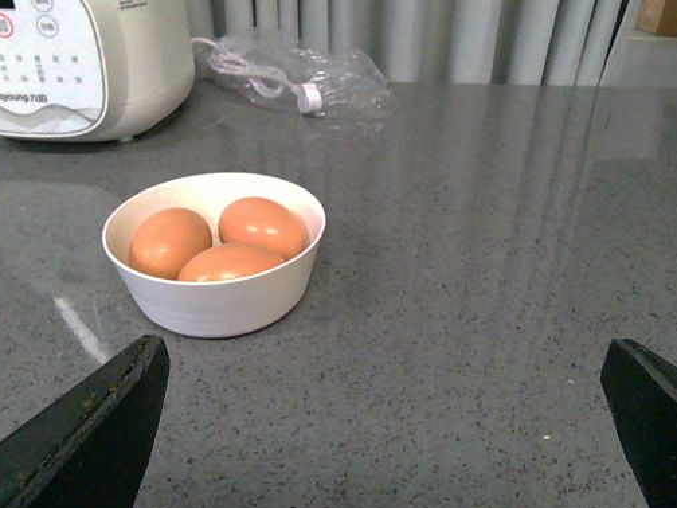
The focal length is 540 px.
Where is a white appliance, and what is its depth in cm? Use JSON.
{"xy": [50, 4], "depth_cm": 40.7}
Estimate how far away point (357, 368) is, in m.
0.26
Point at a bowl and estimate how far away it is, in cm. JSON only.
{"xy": [231, 307], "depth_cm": 25.7}
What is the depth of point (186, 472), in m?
0.21
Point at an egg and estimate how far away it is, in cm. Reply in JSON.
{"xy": [253, 219], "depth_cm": 30.7}
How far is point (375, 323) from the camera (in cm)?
29.3
